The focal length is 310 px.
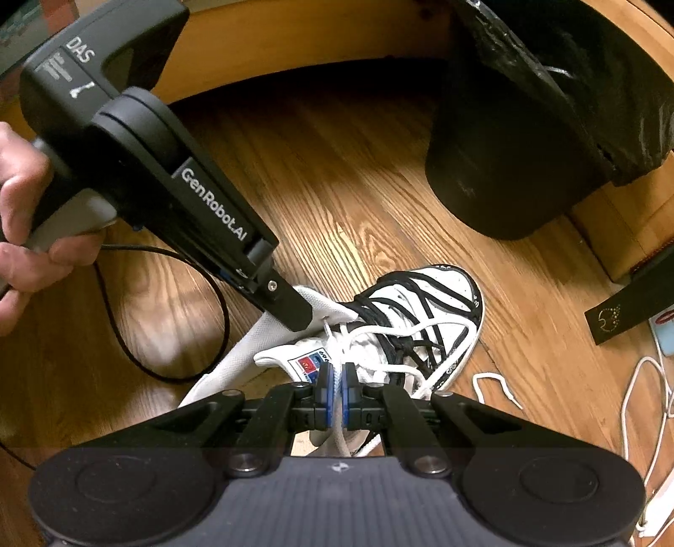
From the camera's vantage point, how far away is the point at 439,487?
0.049 metres

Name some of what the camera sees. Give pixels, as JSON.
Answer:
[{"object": "white lace", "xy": [337, 404]}]

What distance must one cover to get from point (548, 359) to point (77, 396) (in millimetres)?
507

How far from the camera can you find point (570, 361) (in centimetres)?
29.9

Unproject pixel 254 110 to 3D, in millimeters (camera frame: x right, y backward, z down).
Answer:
(-125, -403, -285)

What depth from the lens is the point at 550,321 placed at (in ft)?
1.043

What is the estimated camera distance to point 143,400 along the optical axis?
23.3cm

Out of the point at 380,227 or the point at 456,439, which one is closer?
the point at 456,439

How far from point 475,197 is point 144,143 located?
32.4 cm

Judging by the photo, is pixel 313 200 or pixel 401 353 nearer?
pixel 401 353

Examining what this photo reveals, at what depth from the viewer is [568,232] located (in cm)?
38.8

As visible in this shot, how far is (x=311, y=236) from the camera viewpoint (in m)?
0.319

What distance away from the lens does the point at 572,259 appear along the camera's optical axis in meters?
0.367

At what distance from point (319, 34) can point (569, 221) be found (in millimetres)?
460

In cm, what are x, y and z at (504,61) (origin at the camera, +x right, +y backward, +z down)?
(12.0, -15.2, -16.9)

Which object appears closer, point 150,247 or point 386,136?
point 150,247

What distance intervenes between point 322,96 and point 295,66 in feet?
0.460

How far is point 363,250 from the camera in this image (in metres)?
0.320
